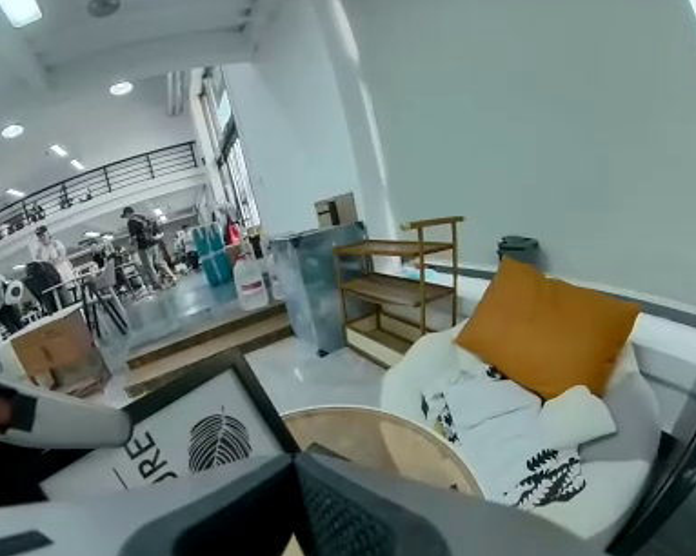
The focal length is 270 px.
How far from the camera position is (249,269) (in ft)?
7.56

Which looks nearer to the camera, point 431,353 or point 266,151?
point 431,353

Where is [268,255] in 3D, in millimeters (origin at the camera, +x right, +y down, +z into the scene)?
(-811, -246, 2736)

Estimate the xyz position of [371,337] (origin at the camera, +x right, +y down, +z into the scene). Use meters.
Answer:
(0.138, 0.330, 1.531)

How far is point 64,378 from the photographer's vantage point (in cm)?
146.0

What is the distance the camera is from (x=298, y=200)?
98.87 inches

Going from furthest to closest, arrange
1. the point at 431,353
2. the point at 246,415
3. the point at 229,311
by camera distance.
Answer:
1. the point at 229,311
2. the point at 431,353
3. the point at 246,415

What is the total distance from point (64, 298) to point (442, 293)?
3.70 meters

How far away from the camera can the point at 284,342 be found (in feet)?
6.63

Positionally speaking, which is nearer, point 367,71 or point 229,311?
point 367,71

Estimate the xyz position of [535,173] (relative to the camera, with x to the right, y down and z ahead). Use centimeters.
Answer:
(79.1, -45.2, 106.5)

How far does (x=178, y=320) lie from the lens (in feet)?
7.72

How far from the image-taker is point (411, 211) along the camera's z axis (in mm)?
1728

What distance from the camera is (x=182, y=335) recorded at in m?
2.01

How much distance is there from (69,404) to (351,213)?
1.84 metres

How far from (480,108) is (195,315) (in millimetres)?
2679

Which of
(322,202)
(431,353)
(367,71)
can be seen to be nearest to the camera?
(431,353)

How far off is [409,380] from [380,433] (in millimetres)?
419

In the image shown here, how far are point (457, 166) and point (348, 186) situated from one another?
0.73 m

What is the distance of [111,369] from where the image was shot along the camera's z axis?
186.9cm

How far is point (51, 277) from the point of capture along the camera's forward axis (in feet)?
6.54

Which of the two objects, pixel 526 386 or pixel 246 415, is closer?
pixel 246 415

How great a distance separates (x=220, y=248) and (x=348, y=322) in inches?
102.12
